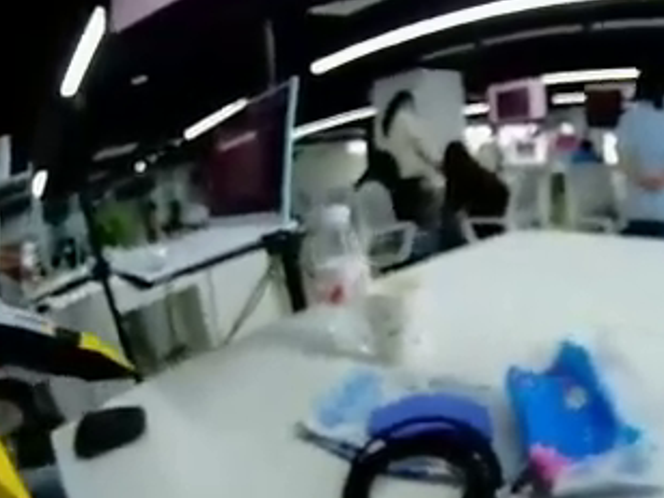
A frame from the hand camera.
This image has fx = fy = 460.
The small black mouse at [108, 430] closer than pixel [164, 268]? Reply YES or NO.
YES.

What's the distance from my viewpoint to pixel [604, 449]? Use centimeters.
Its depth is about 22.6cm.

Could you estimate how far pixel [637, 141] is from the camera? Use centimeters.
Pixel [637, 141] sits about 201.5cm away.

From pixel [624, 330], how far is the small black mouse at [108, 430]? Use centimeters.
I'd say 61.5cm.

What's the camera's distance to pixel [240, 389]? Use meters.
It's about 0.514m away.

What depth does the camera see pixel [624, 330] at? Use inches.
Pixel [624, 330] sits about 18.3in away.

